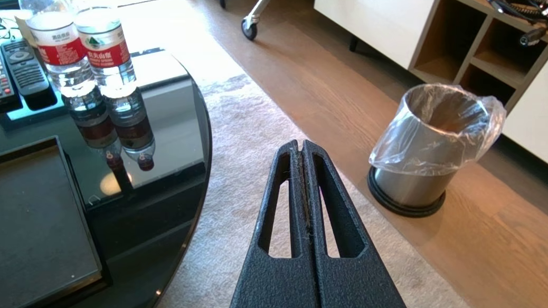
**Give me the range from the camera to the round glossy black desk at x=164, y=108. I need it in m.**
0.553 m.

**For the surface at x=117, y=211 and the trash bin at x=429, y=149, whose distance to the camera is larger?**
The trash bin at x=429, y=149.

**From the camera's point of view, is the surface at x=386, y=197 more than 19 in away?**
Yep.

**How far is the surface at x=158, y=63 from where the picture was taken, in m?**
0.636 m.

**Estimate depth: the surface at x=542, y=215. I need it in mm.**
1002 mm.

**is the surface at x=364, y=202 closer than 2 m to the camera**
Yep.

